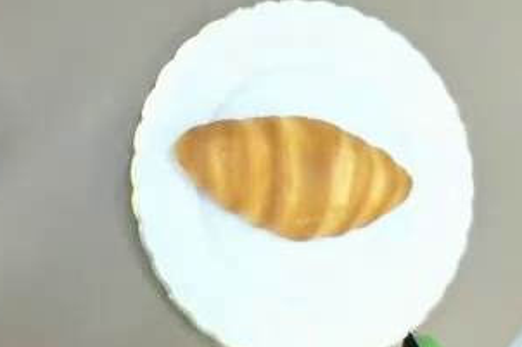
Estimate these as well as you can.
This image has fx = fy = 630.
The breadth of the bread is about 6.9 centimeters.
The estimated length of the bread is 11.7 centimeters.
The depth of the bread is 33.3 centimeters.
